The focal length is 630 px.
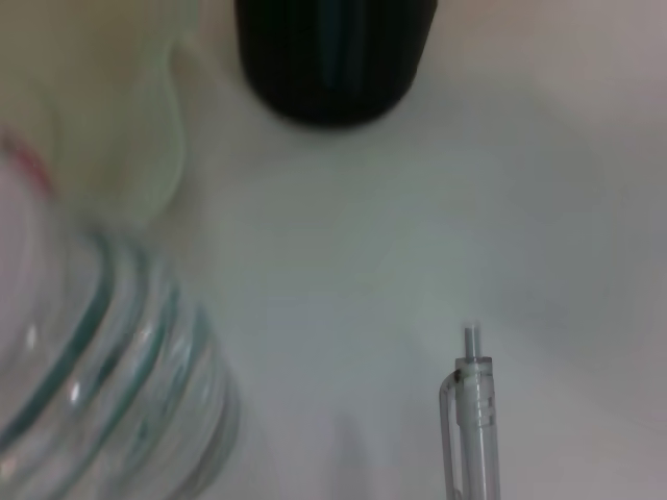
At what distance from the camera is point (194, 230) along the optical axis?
9.71 inches

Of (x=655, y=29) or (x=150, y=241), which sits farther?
(x=655, y=29)

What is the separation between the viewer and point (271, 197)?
25.2 cm

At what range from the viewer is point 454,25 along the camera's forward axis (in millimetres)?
290

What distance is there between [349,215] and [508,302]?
6.9 centimetres

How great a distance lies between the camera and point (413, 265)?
0.244 m

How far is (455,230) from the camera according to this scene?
250mm

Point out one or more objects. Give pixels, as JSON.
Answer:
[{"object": "bottle", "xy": [94, 385]}]

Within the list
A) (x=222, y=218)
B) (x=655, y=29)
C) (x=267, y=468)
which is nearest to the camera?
(x=267, y=468)

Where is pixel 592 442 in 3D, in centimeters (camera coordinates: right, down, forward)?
(9.3, 6.7, 22.5)

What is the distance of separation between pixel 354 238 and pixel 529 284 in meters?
0.069

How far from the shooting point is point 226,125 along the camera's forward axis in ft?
0.869

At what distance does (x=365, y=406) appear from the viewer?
0.737ft

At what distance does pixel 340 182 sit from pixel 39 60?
0.136 metres

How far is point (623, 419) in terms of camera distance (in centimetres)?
22.8

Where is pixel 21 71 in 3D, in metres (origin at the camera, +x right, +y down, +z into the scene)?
(-0.127, -0.075, 0.266)

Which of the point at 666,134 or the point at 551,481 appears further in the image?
the point at 666,134

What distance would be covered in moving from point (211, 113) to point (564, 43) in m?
0.162
